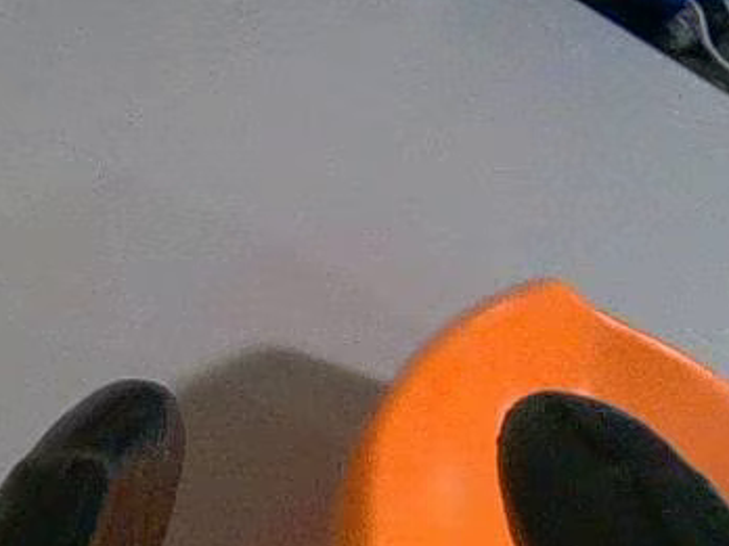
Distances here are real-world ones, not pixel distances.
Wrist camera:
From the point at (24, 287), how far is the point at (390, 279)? 0.120 metres
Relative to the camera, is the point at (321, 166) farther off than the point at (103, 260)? yep
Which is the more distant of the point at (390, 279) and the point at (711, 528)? the point at (390, 279)
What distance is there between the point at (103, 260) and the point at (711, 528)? 0.181 metres
